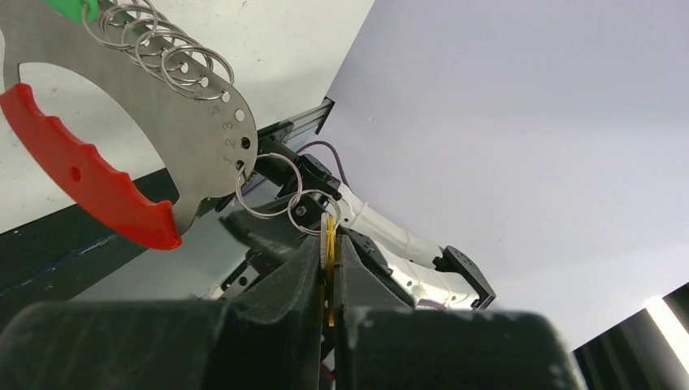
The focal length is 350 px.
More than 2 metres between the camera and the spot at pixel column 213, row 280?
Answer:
no
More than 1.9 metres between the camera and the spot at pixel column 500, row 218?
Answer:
no
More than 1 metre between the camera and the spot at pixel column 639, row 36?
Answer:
no
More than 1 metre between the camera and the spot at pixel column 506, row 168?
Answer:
no
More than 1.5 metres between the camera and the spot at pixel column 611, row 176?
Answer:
no
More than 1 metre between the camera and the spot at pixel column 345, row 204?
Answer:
no
